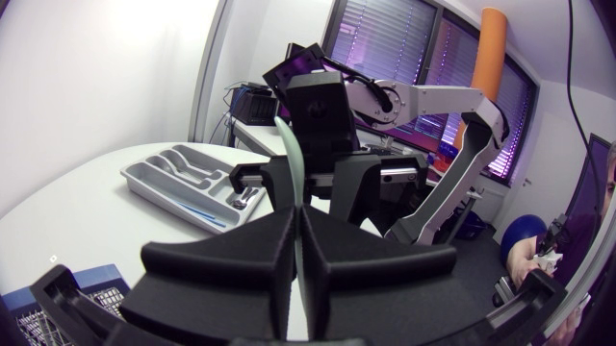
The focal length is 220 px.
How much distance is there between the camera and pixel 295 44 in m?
1.094

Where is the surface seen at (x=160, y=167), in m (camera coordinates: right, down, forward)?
(-0.422, 0.033, 0.569)

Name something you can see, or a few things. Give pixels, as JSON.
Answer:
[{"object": "organizer", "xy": [171, 199]}, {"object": "handle", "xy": [301, 274]}]

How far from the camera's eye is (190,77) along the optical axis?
1051 mm

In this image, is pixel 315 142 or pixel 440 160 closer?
pixel 315 142

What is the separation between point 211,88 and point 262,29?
147.1 centimetres

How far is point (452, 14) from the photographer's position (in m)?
1.689

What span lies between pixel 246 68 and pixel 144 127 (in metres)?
1.380

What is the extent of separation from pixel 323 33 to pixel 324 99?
212.9 centimetres

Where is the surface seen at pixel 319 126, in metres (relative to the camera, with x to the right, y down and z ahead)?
(0.016, -0.024, 0.169)

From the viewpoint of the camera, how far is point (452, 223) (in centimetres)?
145.9

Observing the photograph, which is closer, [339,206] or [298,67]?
[339,206]

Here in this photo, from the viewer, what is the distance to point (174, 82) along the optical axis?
0.924 metres

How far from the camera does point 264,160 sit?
918 millimetres

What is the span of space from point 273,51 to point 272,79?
6.737 ft

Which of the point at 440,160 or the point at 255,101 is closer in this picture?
the point at 255,101

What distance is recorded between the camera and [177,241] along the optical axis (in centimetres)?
38.0

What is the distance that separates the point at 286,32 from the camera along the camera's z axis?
6.290 feet
